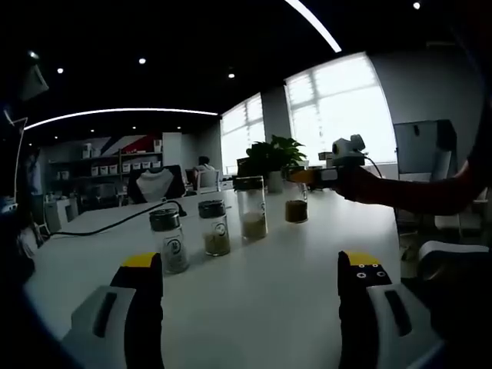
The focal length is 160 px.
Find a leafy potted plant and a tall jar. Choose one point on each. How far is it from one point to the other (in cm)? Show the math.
Leafy potted plant: pixel (267, 159), depth: about 100.0 cm
Tall jar: pixel (250, 190), depth: about 29.7 cm
Difference across the image: about 19.3 cm
Depth difference = 100.0 - 29.7 = 70.3 cm
Distance = sqrt(difference across the image^2 + depth difference^2) = sqrt(19.3^2 + 70.3^2) = 72.9 cm
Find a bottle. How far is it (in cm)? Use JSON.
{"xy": [214, 231], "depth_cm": 24.0}
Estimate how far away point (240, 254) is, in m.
0.243
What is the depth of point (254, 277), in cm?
17.9
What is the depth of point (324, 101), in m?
2.178
